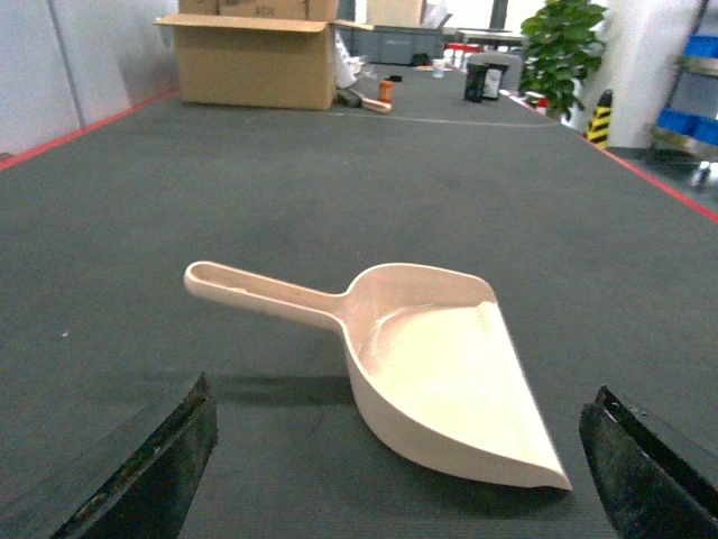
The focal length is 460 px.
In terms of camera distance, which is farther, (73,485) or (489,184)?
(489,184)

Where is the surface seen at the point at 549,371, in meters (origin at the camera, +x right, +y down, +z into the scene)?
(0.166, 0.082, 0.420)

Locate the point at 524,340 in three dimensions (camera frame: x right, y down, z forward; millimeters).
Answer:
(155, 59, 456)

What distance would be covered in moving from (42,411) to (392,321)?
0.305 meters

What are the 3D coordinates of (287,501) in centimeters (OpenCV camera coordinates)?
(-5.5, 14.5, 29.7)

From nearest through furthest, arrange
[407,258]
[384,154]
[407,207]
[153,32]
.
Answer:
1. [407,258]
2. [407,207]
3. [384,154]
4. [153,32]

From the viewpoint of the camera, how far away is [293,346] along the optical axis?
42.9 centimetres

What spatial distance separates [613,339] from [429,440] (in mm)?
281

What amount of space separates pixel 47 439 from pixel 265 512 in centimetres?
17.6

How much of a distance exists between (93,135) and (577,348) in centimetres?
110.8

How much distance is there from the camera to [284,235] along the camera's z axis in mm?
641

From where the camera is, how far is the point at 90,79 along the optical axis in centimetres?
109.2

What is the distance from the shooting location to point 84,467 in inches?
2.75

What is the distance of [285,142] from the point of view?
1072 millimetres

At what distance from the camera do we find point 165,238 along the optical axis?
0.615m

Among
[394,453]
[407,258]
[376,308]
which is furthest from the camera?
[407,258]

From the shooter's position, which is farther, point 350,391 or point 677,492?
point 350,391

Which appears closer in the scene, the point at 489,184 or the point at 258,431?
the point at 258,431

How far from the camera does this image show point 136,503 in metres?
0.071

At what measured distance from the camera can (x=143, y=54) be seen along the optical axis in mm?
1340

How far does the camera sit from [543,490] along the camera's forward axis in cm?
31.1

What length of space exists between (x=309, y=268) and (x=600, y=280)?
373 millimetres

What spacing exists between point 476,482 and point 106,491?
29.3 centimetres
